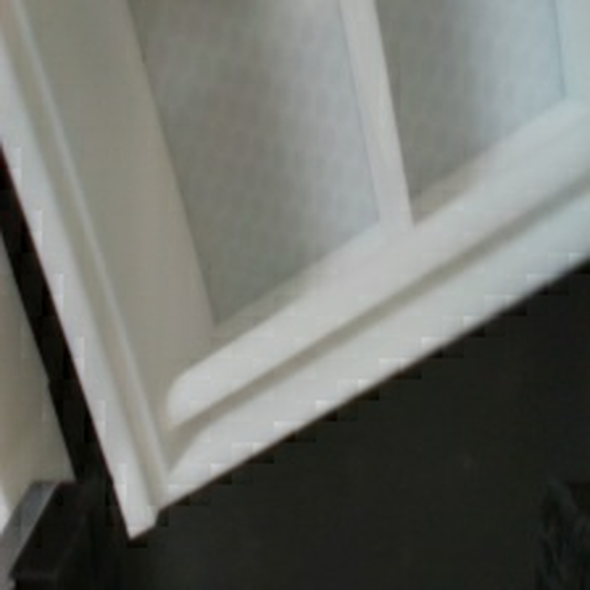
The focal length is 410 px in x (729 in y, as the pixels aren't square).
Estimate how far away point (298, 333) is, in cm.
9.4
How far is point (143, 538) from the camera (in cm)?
16.7
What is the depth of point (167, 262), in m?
0.120
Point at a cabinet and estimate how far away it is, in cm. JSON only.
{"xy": [291, 159], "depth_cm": 13.9}
